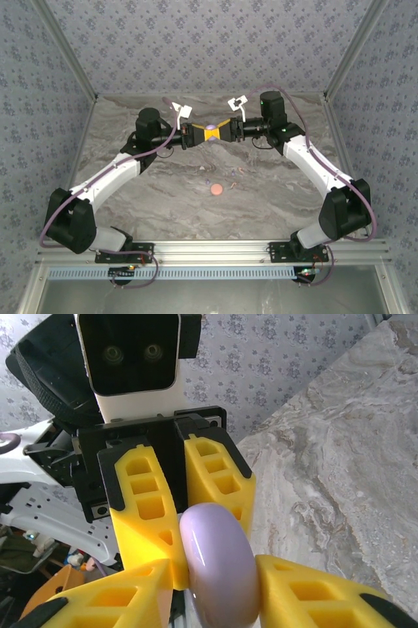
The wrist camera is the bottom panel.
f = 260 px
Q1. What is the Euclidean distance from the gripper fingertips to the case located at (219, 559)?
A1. 18mm

